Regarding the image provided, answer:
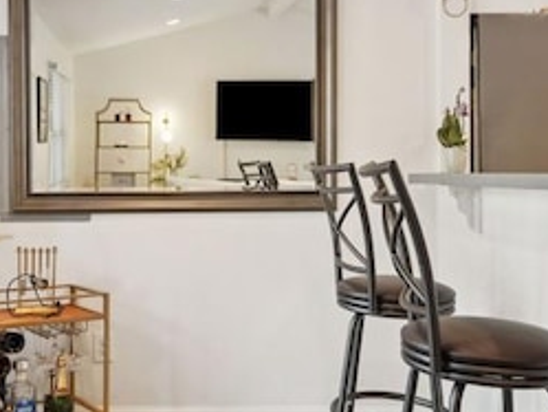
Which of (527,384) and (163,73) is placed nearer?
(527,384)

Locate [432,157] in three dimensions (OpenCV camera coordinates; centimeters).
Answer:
(64, -21, 310)

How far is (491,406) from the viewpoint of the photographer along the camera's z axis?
2.72 metres

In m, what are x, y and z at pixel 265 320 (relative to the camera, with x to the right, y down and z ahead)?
(-0.05, 0.46, 3.05)

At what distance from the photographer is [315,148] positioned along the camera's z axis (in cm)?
303

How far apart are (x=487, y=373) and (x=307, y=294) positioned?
58.3 inches

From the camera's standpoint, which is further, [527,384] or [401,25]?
[401,25]

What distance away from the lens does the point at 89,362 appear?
2.94 m

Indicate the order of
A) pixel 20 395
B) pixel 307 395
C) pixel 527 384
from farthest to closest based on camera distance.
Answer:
1. pixel 307 395
2. pixel 20 395
3. pixel 527 384

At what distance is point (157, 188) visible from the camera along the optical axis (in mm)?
2942

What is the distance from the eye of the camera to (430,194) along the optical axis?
3.12m

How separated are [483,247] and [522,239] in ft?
1.05

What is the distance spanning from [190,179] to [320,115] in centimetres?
59

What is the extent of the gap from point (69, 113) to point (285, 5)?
0.99m

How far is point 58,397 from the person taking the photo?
2.67 meters

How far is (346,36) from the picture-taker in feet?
9.90

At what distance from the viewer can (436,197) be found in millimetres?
3101

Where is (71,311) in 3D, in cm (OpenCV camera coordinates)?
(-74, 38, 262)

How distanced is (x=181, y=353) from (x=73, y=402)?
1.58ft

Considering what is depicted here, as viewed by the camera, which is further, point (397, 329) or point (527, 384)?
point (397, 329)

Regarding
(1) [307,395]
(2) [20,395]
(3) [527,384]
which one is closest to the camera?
(3) [527,384]

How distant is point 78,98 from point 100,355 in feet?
3.43

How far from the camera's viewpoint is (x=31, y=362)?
2891 mm
